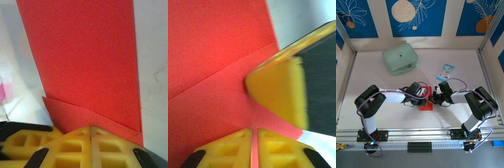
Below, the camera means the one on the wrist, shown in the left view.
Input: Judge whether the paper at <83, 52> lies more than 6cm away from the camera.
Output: Yes
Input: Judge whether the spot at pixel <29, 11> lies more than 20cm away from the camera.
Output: No
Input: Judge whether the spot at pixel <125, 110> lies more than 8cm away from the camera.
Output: No
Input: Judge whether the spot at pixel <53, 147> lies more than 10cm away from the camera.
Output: No
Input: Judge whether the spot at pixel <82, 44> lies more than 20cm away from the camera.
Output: No
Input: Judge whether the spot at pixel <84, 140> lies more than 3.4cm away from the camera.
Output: Yes
